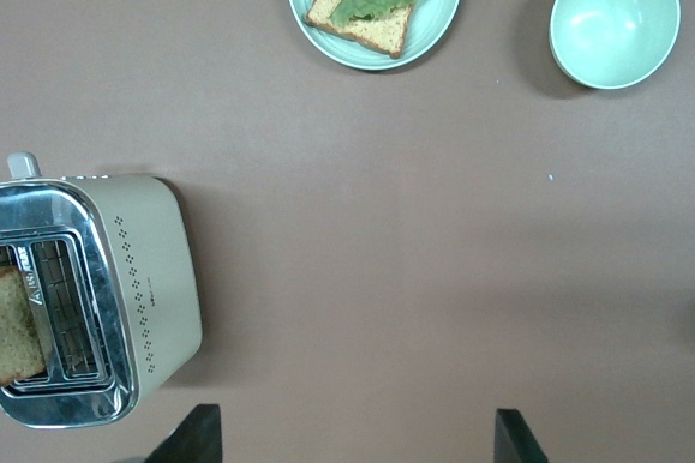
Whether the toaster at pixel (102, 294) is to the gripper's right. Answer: nope
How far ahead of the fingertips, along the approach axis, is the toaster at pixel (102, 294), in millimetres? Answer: 276
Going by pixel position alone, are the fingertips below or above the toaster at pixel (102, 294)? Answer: below
